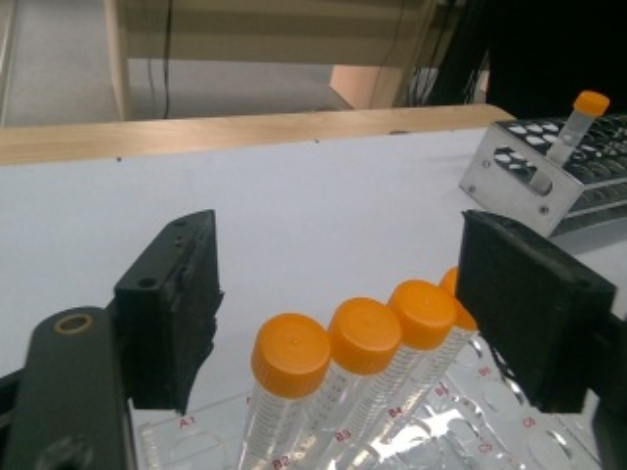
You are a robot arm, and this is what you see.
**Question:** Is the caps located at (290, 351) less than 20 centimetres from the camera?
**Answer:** Yes.

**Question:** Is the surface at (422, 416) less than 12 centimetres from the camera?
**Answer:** No.

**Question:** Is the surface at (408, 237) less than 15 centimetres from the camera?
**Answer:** No.

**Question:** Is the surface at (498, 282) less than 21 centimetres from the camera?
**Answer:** Yes.

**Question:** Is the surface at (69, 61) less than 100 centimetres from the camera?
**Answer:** No.

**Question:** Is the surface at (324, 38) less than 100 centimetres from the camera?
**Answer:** No.

